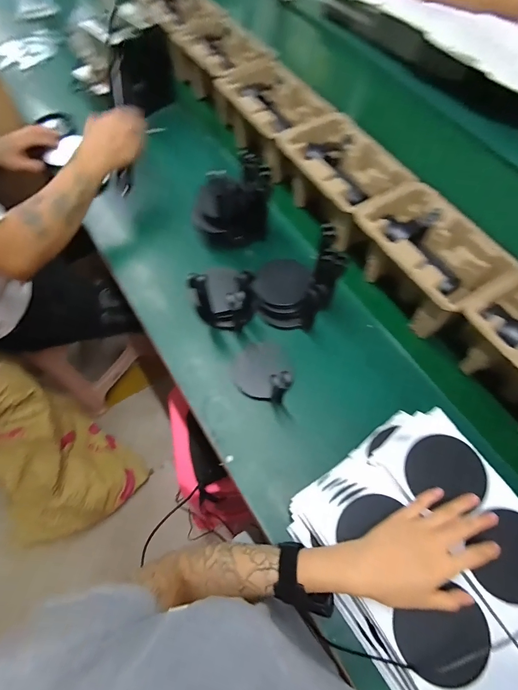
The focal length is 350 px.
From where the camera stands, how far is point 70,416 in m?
1.071

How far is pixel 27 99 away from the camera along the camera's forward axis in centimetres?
96.6

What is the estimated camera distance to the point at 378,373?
0.576 meters

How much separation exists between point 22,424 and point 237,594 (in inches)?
28.45

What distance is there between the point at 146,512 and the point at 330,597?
3.035 feet

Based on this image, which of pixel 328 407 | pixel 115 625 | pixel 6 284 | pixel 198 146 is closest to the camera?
pixel 115 625

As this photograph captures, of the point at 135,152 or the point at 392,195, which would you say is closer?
the point at 392,195

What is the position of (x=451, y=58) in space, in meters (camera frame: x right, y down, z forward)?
(0.444, -0.652, 0.896)

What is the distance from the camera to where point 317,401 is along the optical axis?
22.12 inches

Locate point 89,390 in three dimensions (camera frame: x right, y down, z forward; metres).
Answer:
(-0.562, 0.160, 1.127)

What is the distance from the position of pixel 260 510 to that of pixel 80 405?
88.6 cm

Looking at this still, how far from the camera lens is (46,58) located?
96.1 centimetres

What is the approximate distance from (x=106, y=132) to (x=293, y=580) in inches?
29.05

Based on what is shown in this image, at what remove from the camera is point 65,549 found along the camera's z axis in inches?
39.84

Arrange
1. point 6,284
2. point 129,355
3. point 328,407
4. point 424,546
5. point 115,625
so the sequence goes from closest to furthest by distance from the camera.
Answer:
point 115,625 → point 424,546 → point 328,407 → point 6,284 → point 129,355

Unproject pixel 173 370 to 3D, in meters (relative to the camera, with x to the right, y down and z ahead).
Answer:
(-0.147, 0.049, 0.593)

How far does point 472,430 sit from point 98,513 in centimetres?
105.9

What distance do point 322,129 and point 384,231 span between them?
0.260 m

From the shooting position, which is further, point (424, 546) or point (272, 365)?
point (272, 365)

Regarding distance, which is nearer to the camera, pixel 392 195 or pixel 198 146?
pixel 392 195

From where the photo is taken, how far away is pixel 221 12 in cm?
91.0

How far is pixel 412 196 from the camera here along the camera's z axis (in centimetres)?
61.9

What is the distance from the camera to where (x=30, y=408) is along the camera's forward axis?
821 millimetres
